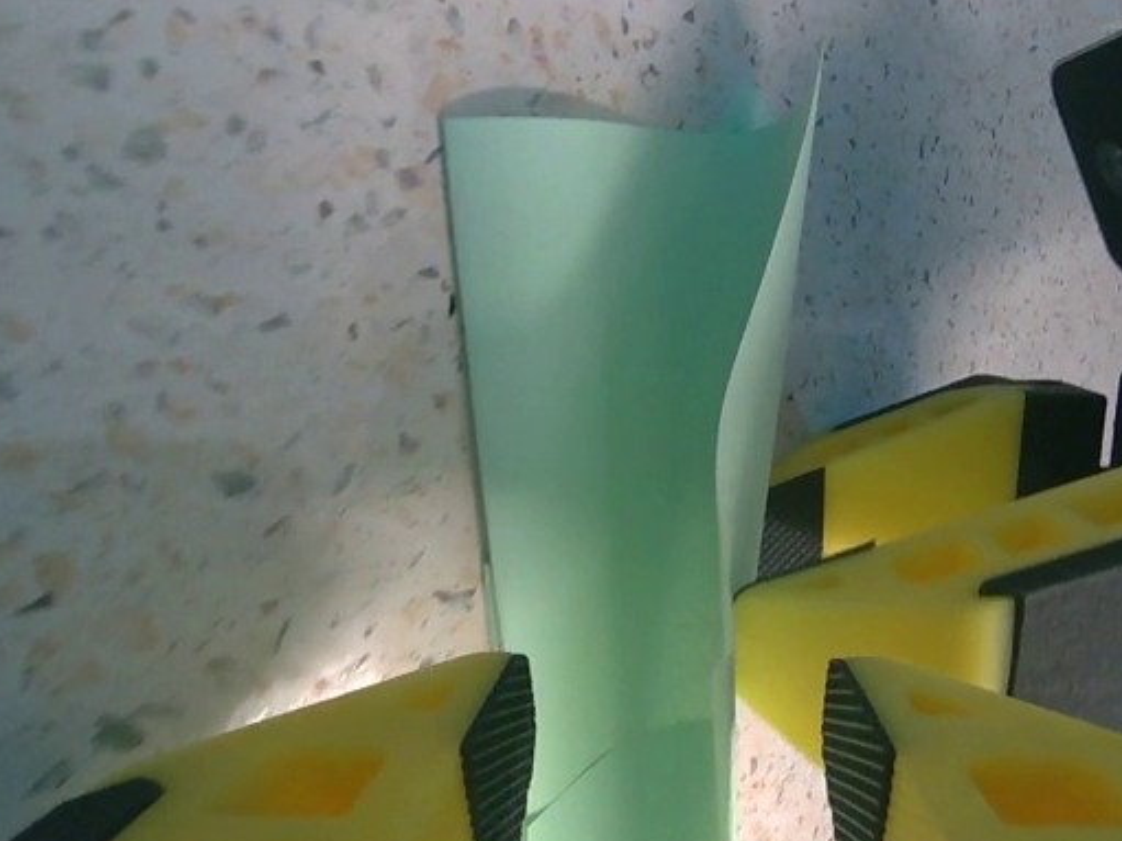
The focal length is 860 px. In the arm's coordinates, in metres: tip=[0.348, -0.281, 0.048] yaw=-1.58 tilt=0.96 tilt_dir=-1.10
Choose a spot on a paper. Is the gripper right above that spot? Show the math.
Paper: at (626, 255)
Spot straight below the gripper: (468, 617)
Error right in the picture ~ 0.031 m
Error up in the picture ~ 0.050 m
Picture right, in the arm's axes = (cos(yaw), sin(yaw)) = (cos(-1.58), sin(-1.58)) = (-0.009, -1.000)
Picture up, in the arm's axes = (-sin(yaw), cos(yaw)) = (1.000, -0.009)
Move = error right * picture right + error up * picture up = 0.031 * (-0.009, -1.000) + 0.050 * (1.000, -0.009) = (0.050, -0.031) m
Goal = tip + move = (0.348, -0.281) + (0.050, -0.031) = (0.398, -0.312) m
Length of the move = sqrt(0.050**2 + (-0.031)**2) = 0.059 m
Lined up (within 0.02 m)? 0.059 >= 0.02, so no
